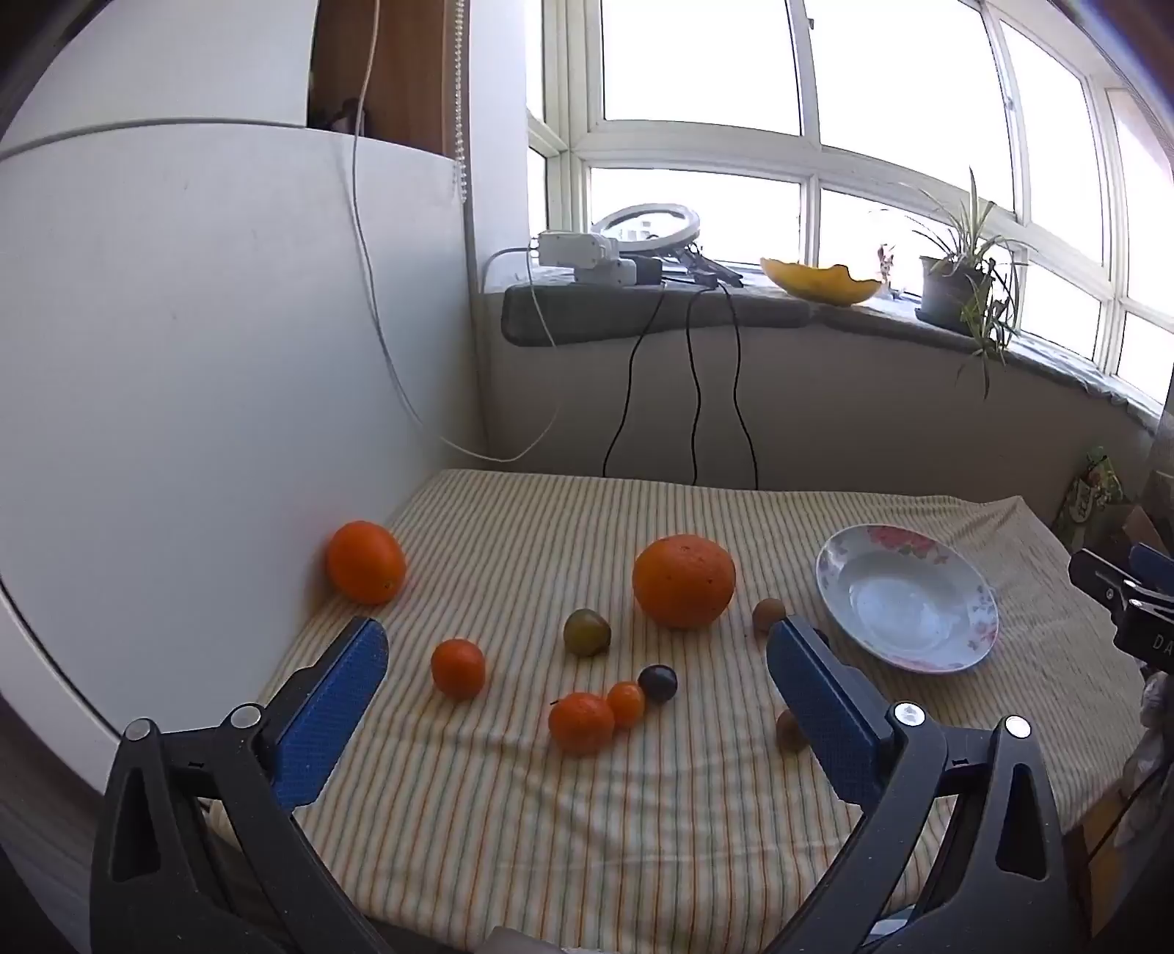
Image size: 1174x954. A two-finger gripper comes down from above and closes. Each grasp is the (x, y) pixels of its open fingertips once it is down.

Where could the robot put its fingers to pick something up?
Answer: [[421, 689], [502, 665]]

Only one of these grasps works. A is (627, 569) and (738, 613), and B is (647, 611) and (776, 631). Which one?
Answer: A

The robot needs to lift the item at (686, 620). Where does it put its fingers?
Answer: [[621, 580], [743, 598]]

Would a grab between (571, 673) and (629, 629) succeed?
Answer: No

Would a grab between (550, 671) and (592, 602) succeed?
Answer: Yes

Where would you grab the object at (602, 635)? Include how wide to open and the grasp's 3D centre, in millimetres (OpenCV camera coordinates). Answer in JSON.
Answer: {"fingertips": [[549, 640], [626, 638]], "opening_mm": 53, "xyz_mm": [6, 104, 294]}

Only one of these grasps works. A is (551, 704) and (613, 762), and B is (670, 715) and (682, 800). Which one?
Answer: A

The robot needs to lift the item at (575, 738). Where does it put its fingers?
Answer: [[532, 731], [631, 728]]

